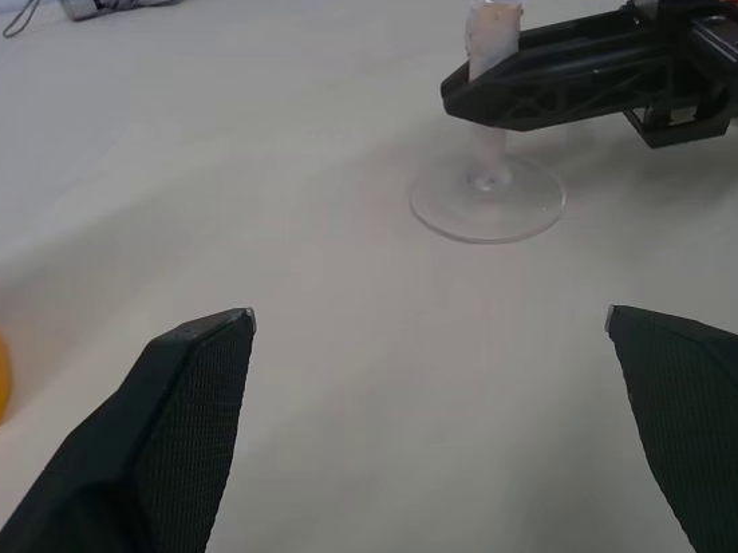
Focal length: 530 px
> camera to point x=516, y=166 distance pls
approximately 243 mm
> Which would the camera see as farther away: point x=72, y=32 or point x=659, y=209?
point x=72, y=32
> Looking at this photo, what's the depth of point x=486, y=514?
approximately 129 mm
> Measure the straight-line distance from point x=516, y=166 to point x=735, y=220.
approximately 91 mm
> Work out whether point x=185, y=517 or point x=689, y=122 is the more distant one.
point x=689, y=122
> Need depth of point x=735, y=220 from the camera.
approximately 199 mm
> How far would I have to move to get from point x=659, y=209 to point x=185, y=517 in a straight line?
approximately 209 mm
> Estimate how far point x=486, y=514 lies from point x=689, y=122 in the physical scene.
approximately 154 mm
